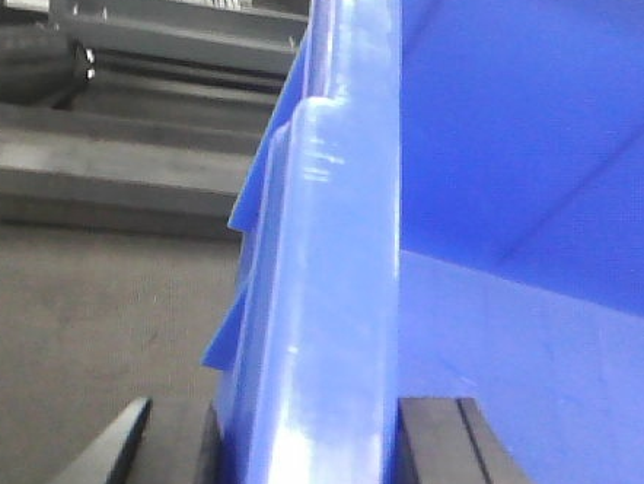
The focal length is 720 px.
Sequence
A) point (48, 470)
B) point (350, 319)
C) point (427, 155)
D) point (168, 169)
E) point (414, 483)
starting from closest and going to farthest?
1. point (414, 483)
2. point (350, 319)
3. point (427, 155)
4. point (48, 470)
5. point (168, 169)

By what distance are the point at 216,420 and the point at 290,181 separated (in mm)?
45

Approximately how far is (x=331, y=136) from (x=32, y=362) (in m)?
0.68

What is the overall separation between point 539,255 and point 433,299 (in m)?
0.06

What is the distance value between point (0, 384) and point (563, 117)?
1.988ft

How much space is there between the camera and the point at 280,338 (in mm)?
99

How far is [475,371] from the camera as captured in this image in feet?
1.07

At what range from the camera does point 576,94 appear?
0.934ft

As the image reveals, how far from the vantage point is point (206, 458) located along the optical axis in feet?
0.29

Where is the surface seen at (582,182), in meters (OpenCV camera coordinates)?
(0.114, -0.026, 0.325)

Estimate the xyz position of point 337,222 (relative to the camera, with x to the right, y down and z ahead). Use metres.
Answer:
(0.002, -0.003, 0.118)

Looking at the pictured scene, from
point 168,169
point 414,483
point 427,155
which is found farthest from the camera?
point 168,169

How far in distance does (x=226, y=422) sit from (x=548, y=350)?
0.27 metres

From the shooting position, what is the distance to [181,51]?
62.72 inches

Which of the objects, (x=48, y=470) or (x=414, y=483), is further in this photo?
(x=48, y=470)

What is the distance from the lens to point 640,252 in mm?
352

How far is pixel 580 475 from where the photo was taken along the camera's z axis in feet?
1.05

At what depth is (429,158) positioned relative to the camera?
315 mm

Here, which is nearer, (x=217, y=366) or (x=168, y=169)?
(x=217, y=366)

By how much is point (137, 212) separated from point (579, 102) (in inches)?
29.46

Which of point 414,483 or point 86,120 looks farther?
point 86,120

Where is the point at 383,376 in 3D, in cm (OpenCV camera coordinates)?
(0.8, 1.8, 9.7)

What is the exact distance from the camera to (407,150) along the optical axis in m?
0.31
